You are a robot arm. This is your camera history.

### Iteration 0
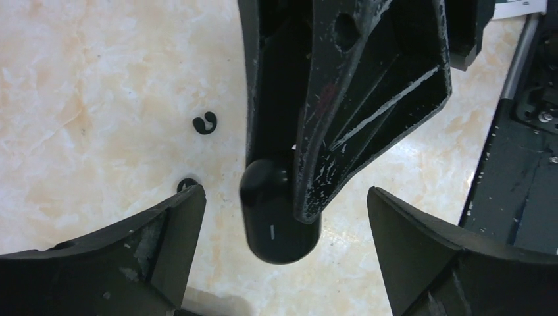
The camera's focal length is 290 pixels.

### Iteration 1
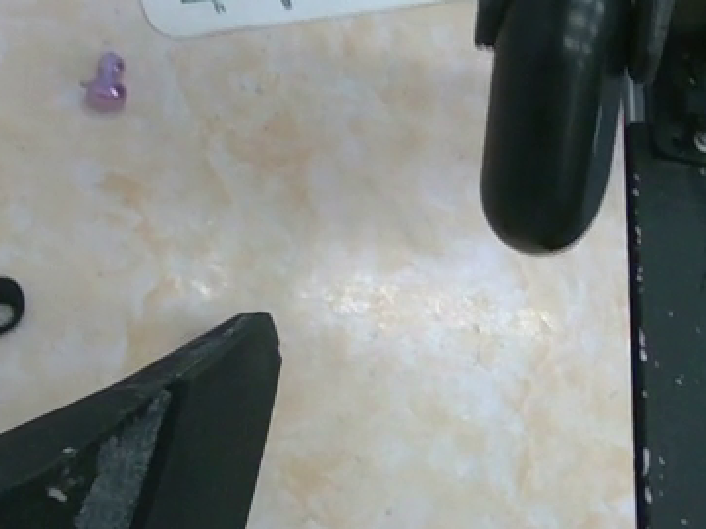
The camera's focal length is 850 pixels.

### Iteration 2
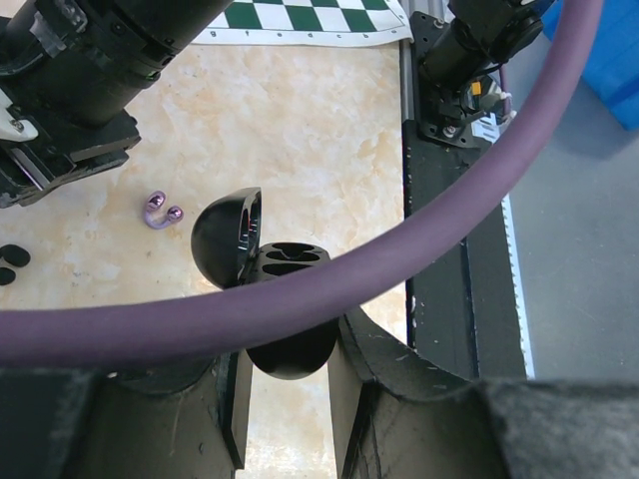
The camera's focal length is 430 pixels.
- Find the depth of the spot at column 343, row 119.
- 44.4 centimetres
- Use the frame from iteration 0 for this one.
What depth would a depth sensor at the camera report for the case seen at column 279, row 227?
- 12.7 centimetres
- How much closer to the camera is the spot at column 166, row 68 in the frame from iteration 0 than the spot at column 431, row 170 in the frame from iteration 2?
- 14.0 centimetres
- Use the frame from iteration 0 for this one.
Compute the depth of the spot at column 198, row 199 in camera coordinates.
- 14.9 centimetres
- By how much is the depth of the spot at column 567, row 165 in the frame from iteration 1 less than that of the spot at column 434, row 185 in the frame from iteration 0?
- 16.8 centimetres
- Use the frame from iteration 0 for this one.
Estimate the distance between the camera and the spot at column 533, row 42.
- 35.1 centimetres
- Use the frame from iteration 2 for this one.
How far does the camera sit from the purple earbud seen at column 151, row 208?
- 31.6 centimetres
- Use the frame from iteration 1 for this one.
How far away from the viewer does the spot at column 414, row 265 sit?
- 44.9 centimetres
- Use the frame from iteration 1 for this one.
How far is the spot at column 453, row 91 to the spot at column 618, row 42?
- 32.9 centimetres
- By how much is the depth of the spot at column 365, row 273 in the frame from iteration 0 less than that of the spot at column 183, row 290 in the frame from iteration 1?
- 9.6 centimetres
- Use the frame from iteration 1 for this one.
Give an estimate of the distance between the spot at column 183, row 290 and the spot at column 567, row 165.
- 28.0 centimetres
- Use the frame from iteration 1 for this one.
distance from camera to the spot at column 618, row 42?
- 16.5 centimetres
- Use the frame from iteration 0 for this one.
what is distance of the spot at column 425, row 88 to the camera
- 11.0 centimetres
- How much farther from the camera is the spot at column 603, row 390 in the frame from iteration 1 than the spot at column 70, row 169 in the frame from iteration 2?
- 27.2 centimetres
